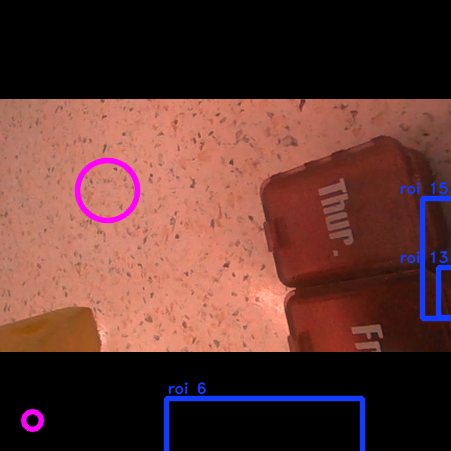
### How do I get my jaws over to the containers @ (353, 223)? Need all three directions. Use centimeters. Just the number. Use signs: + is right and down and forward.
(+1.4, -2.2, +1.0)

